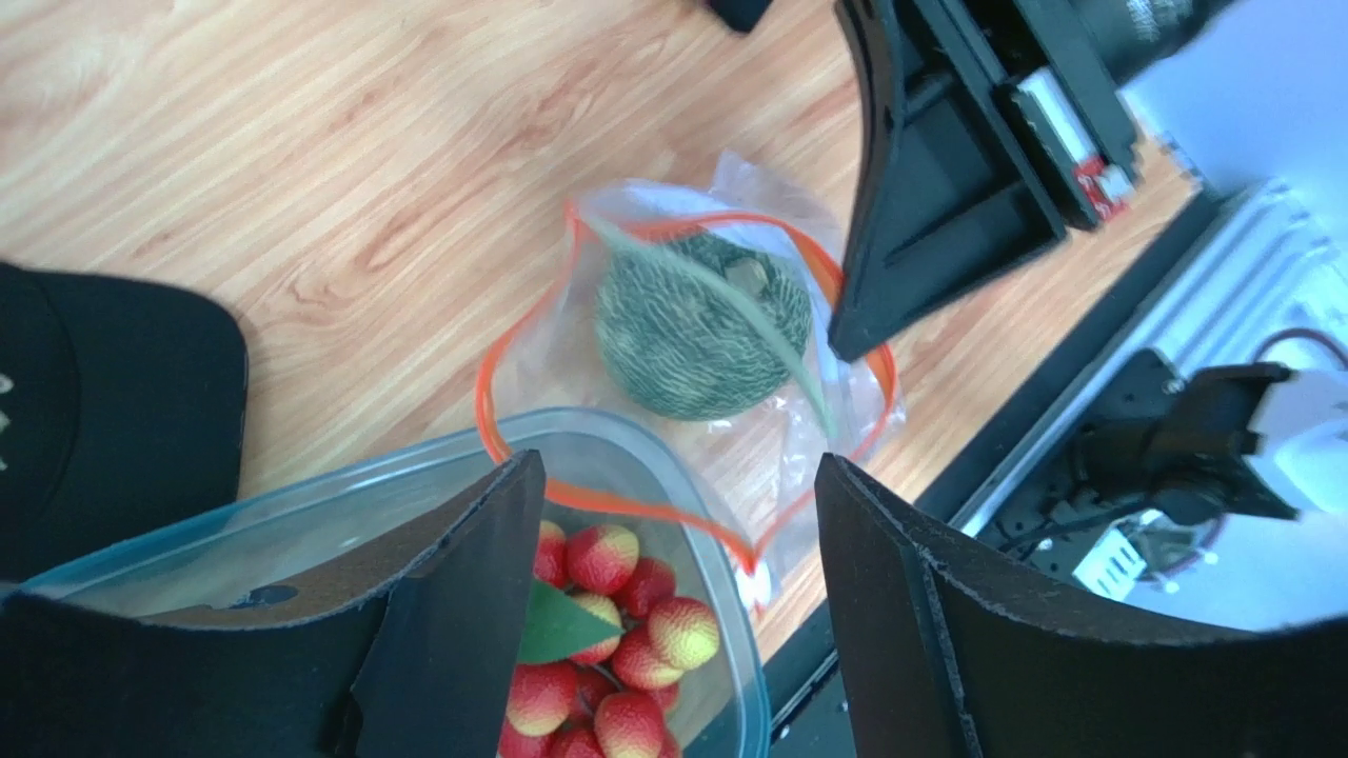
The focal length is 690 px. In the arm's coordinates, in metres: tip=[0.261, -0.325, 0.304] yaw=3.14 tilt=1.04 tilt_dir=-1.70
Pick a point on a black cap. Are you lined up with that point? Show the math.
Black cap: pixel (111, 395)
Where the gripper would land if it went straight down: (591, 483)
Error right in the image: about -0.251 m
Error up in the image: about 0.042 m
Image right, in the arm's axes = (cos(yaw), sin(yaw)) = (cos(3.14), sin(3.14)) = (-1.000, 0.002)
Image up, in the arm's axes = (-sin(yaw), cos(yaw)) = (-0.002, -1.000)
Move = error right * image right + error up * image up = -0.251 * (-1.000, 0.002) + 0.042 * (-0.002, -1.000) = (0.251, -0.043) m
New position = tip + move = (0.261, -0.325) + (0.251, -0.043) = (0.512, -0.368) m
Distance to move = sqrt(0.251^2 + (-0.043)^2) = 0.255 m
Lined up (within 0.02 m)? 0.255 >= 0.02, so no
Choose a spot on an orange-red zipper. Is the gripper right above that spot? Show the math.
Orange-red zipper: pixel (494, 356)
Where the gripper would land if it went straight down: (591, 483)
Error right in the image: about -0.061 m
Error up in the image: about 0.079 m
Image right, in the arm's axes = (cos(yaw), sin(yaw)) = (cos(3.14), sin(3.14)) = (-1.000, 0.002)
Image up, in the arm's axes = (-sin(yaw), cos(yaw)) = (-0.002, -1.000)
Move = error right * image right + error up * image up = -0.061 * (-1.000, 0.002) + 0.079 * (-0.002, -1.000) = (0.061, -0.079) m
New position = tip + move = (0.261, -0.325) + (0.061, -0.079) = (0.322, -0.404) m
Distance to move = sqrt(0.061^2 + (-0.079)^2) = 0.100 m
Lined up (within 0.02 m)? 0.100 >= 0.02, so no
